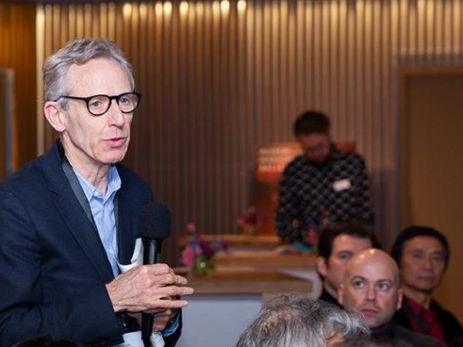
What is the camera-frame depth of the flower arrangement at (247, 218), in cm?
1004.7
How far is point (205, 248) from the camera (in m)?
6.75
